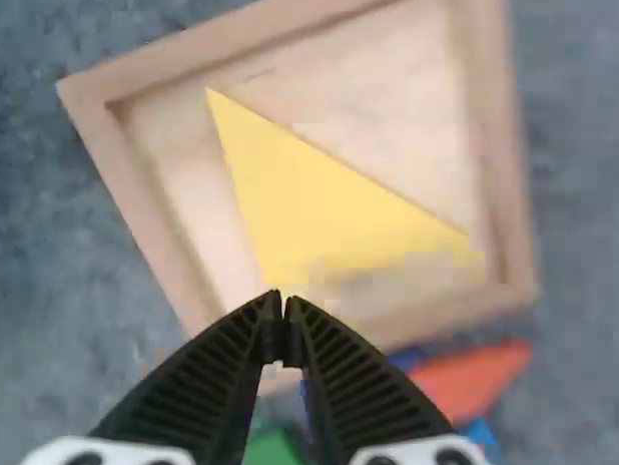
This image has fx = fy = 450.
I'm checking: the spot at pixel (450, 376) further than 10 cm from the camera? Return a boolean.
true
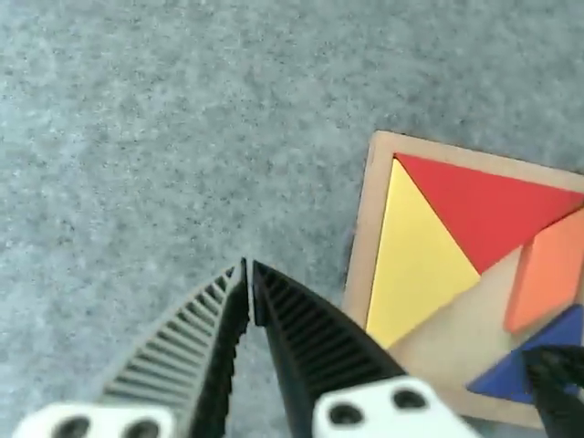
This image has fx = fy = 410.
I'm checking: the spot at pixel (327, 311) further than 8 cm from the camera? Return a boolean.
true
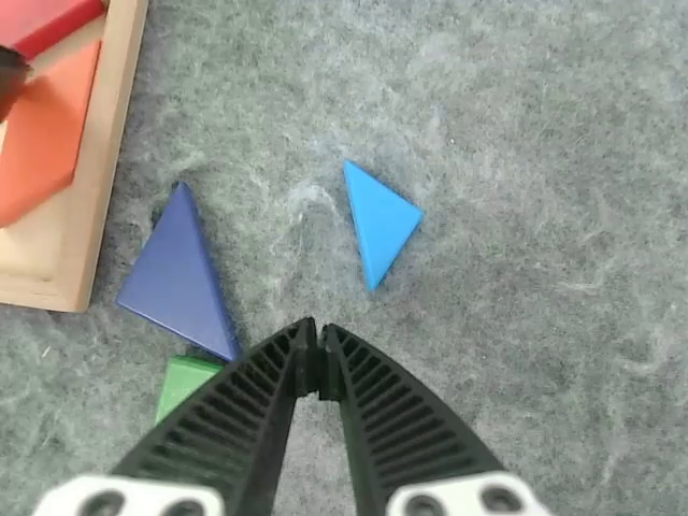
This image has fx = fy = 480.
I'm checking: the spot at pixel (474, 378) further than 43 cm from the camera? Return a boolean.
false
